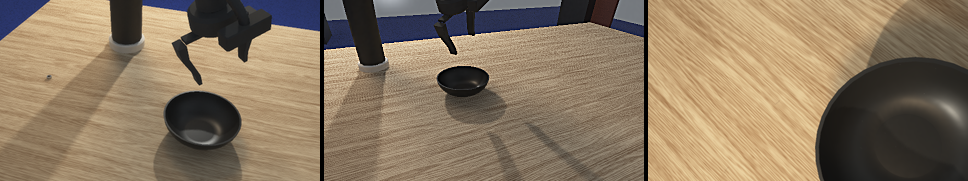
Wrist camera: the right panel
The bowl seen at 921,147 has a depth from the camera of 0.19 m.
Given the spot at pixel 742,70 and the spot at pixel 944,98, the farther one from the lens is the spot at pixel 742,70.
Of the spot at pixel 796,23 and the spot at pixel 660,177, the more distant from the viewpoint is the spot at pixel 660,177.
